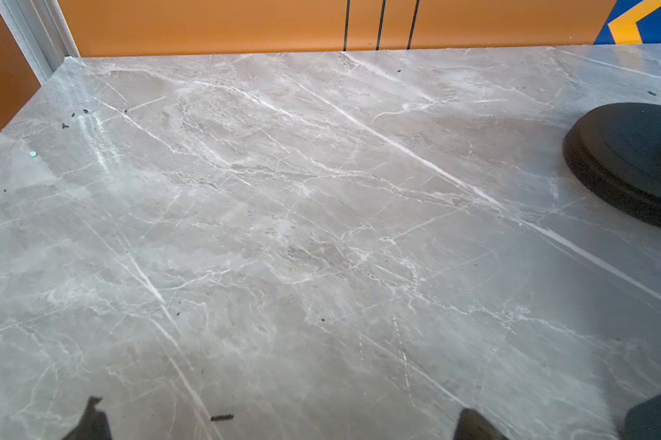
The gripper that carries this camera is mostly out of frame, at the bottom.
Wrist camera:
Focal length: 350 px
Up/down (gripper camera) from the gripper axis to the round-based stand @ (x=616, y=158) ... Up
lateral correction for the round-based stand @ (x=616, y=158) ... Right
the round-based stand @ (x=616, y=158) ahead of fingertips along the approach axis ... 159 mm
